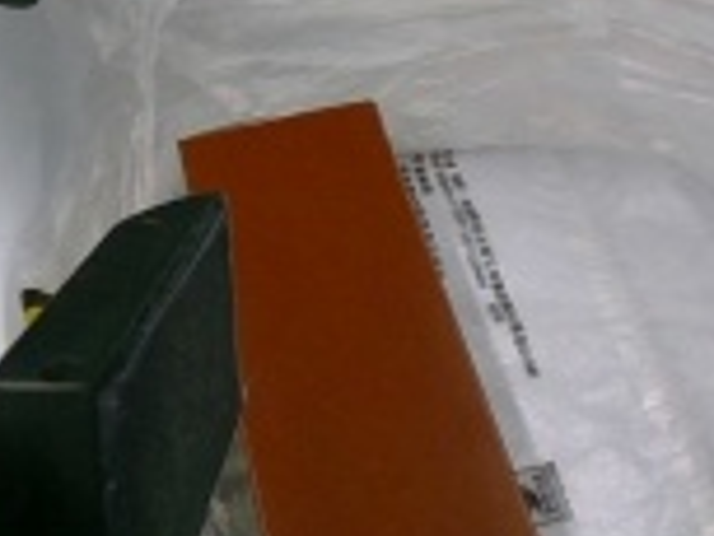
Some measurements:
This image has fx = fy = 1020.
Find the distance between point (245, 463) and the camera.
20.3cm
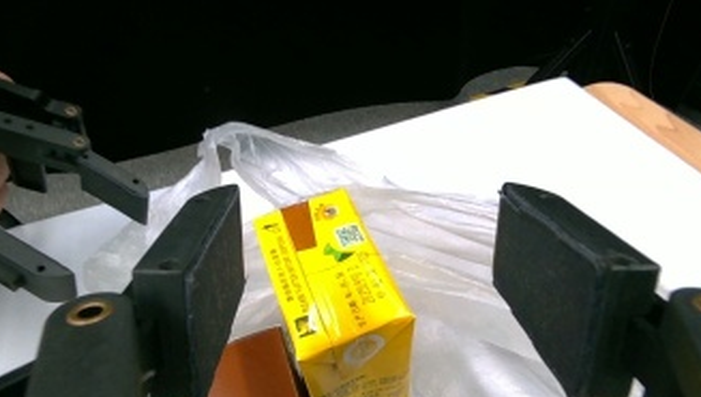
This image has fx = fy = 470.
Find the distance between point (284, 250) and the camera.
17.1cm
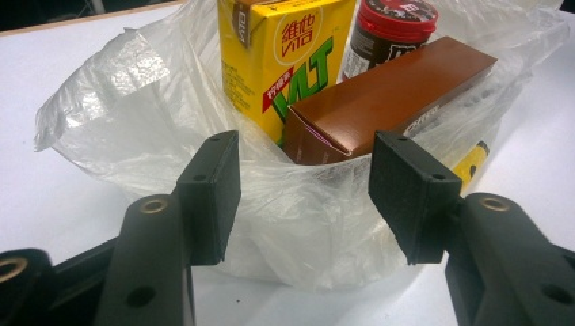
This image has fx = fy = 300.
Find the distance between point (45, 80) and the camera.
25.8cm
